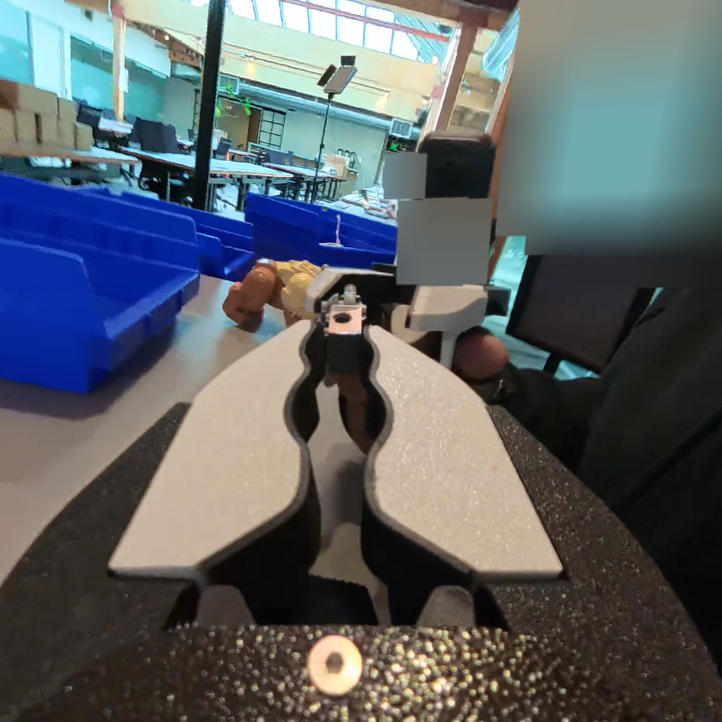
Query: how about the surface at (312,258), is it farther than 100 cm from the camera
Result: no
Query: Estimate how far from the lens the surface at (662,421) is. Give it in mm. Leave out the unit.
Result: 220
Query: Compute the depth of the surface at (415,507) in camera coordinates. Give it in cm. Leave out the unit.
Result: 7.1
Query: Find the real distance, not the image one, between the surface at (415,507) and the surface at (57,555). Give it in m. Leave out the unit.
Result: 0.054
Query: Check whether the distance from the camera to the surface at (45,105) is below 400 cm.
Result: yes
